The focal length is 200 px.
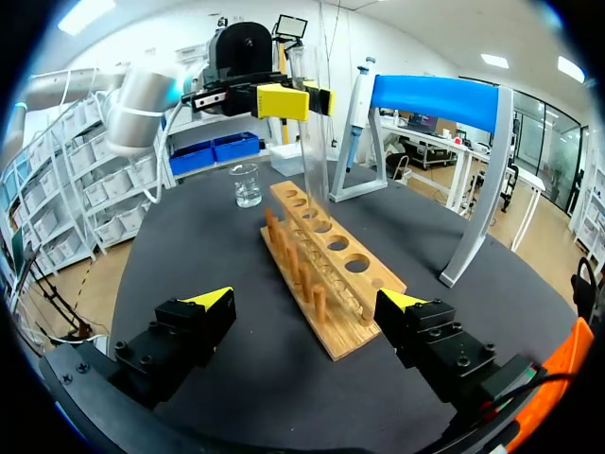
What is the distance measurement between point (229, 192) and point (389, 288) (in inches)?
18.92

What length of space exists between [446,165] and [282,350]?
13.444ft

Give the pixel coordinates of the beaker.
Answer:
(247,184)

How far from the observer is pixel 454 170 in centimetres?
281.5

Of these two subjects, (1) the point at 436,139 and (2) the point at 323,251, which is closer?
(2) the point at 323,251

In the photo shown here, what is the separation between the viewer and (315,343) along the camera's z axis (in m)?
0.180

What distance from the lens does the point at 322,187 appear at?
17.8 cm

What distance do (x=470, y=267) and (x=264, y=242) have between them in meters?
0.349

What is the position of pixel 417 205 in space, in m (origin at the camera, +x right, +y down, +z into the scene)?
(0.248, -0.033, 0.397)

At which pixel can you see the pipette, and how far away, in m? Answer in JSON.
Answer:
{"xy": [354, 117], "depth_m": 0.311}

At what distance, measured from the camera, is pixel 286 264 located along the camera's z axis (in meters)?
0.260

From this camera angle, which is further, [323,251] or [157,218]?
[157,218]

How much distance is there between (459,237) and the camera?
0.963ft

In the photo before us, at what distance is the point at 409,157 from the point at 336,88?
164.4cm

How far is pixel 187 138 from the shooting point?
5.896 ft

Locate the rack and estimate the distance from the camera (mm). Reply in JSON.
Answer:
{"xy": [331, 256], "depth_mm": 173}

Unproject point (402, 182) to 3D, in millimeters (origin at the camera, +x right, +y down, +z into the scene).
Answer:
(983, -395, 1855)

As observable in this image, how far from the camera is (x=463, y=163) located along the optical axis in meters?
1.338

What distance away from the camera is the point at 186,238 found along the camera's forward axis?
13.59 inches

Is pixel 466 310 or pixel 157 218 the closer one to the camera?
pixel 466 310
